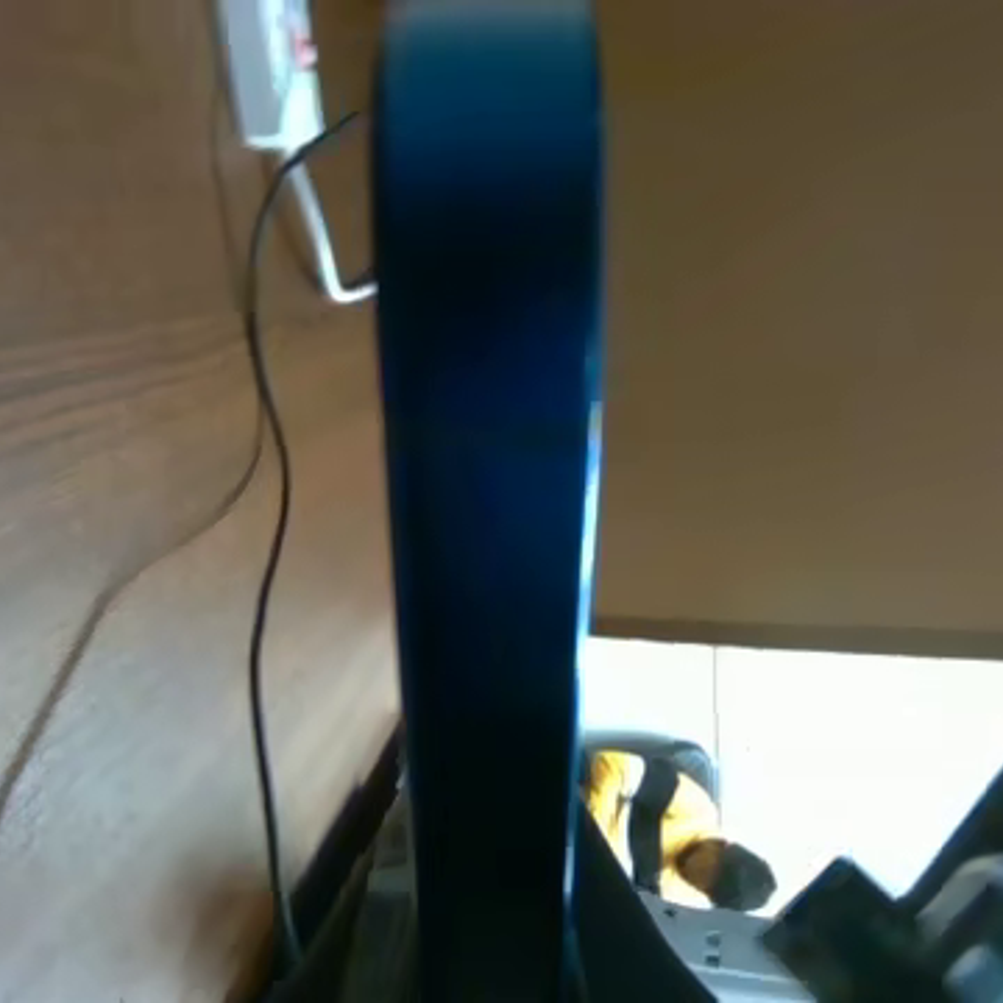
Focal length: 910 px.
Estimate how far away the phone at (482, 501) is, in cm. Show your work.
Actual size: about 1.1 cm
Endpoints: (391, 501), (586, 501)
Size in the image = 586 - 391 = 195 px
Distance = focal length * actual size / size in the image = 910 * 1.1 / 195 = 5.1 cm
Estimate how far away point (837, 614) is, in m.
0.955
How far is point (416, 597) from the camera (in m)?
0.053
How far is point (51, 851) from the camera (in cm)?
33.5
